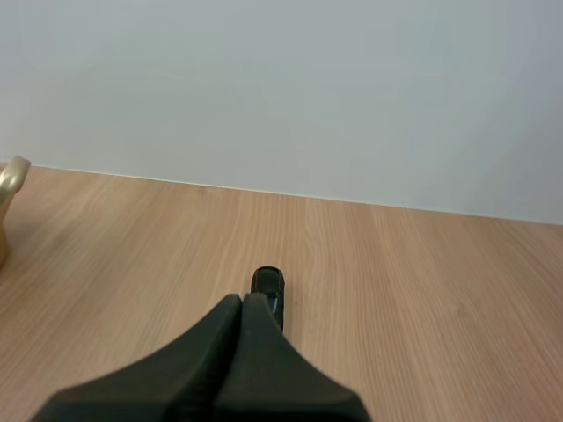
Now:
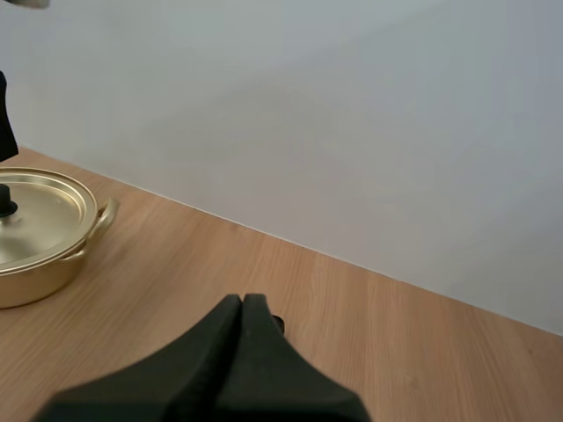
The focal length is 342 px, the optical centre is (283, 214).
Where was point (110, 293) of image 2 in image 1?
[46, 286]
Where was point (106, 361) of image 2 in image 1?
[44, 369]
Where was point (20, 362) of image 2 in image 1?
out of view
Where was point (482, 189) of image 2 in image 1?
[483, 62]
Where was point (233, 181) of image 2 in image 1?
[186, 131]
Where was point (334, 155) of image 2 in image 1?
[298, 63]
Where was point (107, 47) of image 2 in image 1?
out of view
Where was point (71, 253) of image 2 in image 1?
out of view
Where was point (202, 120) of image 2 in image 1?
[129, 59]
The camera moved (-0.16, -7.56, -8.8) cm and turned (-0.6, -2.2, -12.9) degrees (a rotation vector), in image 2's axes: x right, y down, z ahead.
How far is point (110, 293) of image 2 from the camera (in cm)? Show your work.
Same point in image 1: (46, 286)
Lens distortion: small
Without the rotation = (46, 286) rotated by (0.6, 2.2, 12.9) degrees = (56, 229)
Disparity in y = 229 - 293 = -64 px
Pixels from centre = 229 - 214 = 15 px
Depth = (focal length * move down - pixels from centre * move ahead) / disparity = (342 * (-7.56) - 15 * (-8.8)) / (-64) = (-2585.52 - (-132)) / (-64) = -2453.52 / (-64) = 38.3 cm
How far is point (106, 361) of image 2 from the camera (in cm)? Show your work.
Same point in image 1: (44, 369)
Lens distortion: small
Without the rotation = (44, 369) rotated by (0.6, 2.2, 12.9) degrees = (37, 307)
Disparity in x = 37 - 106 = -69 px
Pixels from centre = 37 - 283 = -246 px
Depth = (focal length * move right - pixels from centre * move ahead) / disparity = (342 * (-0.16) - (-246) * (-8.8)) / (-69) = (-54.72 - 2164.8) / (-69) = -2219.52 / (-69) = 32.2 cm
